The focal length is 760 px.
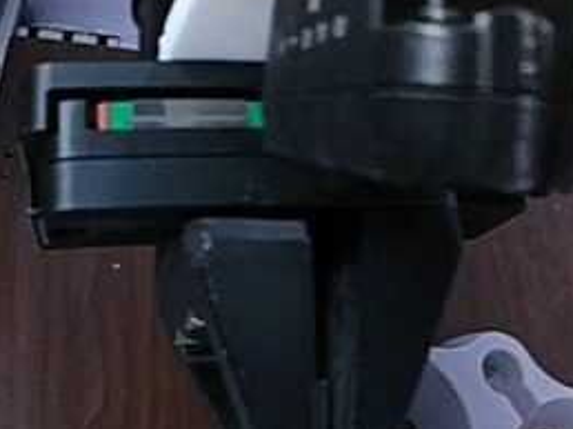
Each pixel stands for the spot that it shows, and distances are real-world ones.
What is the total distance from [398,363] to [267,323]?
24 mm

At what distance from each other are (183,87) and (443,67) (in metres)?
0.077

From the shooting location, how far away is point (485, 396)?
0.463 m

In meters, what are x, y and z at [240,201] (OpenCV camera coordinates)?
(-0.007, -0.002, 0.119)

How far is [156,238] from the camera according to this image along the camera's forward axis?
0.131 meters

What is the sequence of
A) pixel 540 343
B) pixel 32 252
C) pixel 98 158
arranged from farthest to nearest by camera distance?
pixel 540 343 > pixel 32 252 > pixel 98 158

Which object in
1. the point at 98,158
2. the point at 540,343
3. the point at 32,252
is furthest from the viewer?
the point at 540,343

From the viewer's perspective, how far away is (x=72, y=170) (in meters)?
0.114

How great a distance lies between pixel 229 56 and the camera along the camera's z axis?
12.6 cm

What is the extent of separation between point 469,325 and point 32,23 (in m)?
0.447

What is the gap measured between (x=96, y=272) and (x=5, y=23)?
241mm

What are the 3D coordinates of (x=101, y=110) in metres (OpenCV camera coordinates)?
(-0.029, -0.017, 0.118)

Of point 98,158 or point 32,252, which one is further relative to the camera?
point 32,252

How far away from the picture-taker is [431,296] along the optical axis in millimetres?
126

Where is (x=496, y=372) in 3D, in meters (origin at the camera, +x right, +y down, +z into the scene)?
(0.145, 0.106, 0.496)

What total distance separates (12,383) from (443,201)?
14.49 inches

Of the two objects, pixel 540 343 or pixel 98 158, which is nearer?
pixel 98 158

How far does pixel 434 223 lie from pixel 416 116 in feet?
0.243

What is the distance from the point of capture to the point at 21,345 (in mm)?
439

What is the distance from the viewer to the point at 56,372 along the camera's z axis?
1.433ft

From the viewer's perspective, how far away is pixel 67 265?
18.87 inches

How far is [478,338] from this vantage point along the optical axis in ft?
1.600
